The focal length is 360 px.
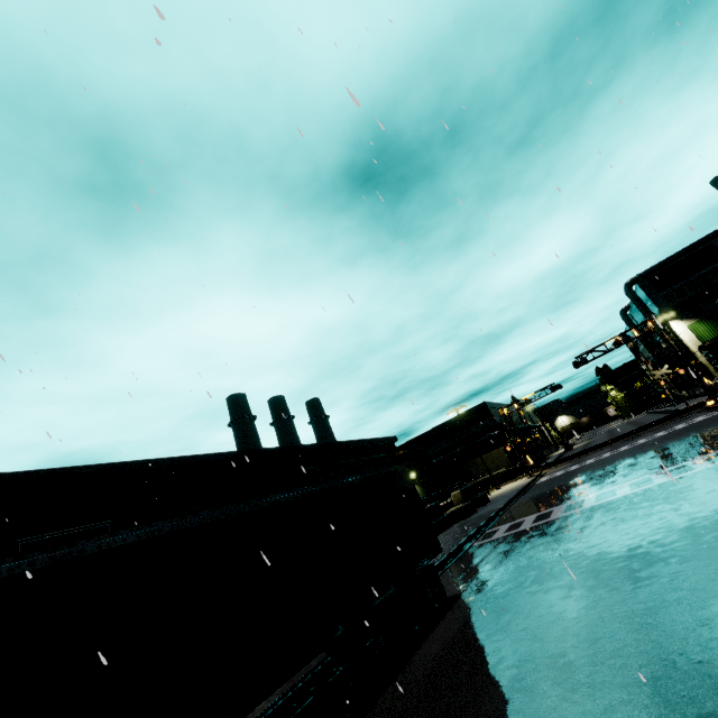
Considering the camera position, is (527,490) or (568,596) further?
(527,490)

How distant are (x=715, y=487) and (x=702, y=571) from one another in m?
5.94

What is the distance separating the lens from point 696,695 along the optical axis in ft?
12.7

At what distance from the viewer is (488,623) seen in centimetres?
787

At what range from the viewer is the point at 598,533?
10.8 metres

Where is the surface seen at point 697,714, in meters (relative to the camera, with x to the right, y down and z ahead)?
(3.44, 3.61, 3.65)

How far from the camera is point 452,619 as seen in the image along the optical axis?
895 centimetres

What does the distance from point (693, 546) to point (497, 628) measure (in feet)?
14.1

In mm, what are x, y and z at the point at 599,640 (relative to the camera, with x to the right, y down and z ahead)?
(3734, 4361, 5570)

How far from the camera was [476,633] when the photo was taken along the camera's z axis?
301 inches

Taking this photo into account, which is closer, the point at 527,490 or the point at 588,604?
the point at 588,604

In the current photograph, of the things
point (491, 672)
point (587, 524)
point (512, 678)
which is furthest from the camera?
point (587, 524)

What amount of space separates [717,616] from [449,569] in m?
10.6

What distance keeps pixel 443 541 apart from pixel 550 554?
10444mm

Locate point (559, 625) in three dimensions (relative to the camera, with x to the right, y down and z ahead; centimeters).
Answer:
(363, 483, 651)

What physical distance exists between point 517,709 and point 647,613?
271cm

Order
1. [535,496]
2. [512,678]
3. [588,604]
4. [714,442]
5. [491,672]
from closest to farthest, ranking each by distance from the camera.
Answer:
[512,678], [491,672], [588,604], [714,442], [535,496]

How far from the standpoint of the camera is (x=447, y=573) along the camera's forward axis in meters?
13.8

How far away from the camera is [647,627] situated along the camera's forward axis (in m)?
5.36

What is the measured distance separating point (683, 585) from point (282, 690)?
8538mm

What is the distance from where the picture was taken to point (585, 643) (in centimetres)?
564

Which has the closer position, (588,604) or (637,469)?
(588,604)

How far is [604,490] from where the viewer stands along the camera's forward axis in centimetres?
1653
